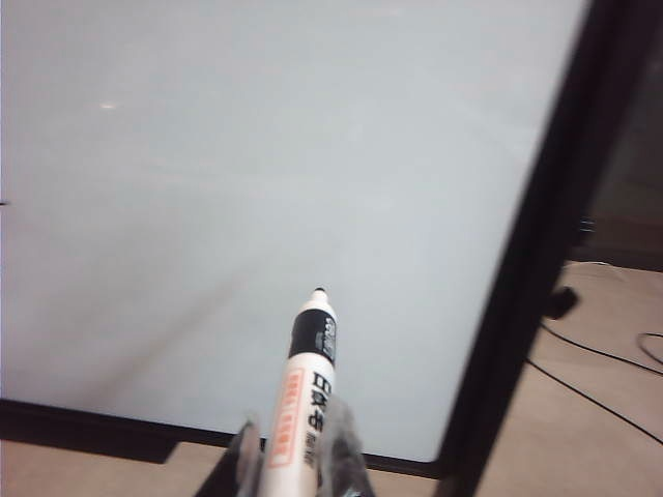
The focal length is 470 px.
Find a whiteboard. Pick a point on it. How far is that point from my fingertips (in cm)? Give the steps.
Where the fingertips would meet: at (293, 430), depth ≈ 9.6 cm
Whiteboard: at (259, 155), depth ≈ 29.5 cm
Forward = object depth - fingertip depth = 29.5 - 9.6 = 19.9 cm
Right of the fingertips ≈ -4.0 cm
Down from the fingertips ≈ -9.4 cm
Total distance = sqrt(forward^2 + right^2 + down^2) = sqrt(19.9^2 + (-4.0)^2 + (-9.4)^2) = 22.4 cm
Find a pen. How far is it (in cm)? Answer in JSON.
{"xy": [306, 388], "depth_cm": 10.1}
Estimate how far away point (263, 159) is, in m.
0.296
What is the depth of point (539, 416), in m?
1.468
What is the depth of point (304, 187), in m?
0.301
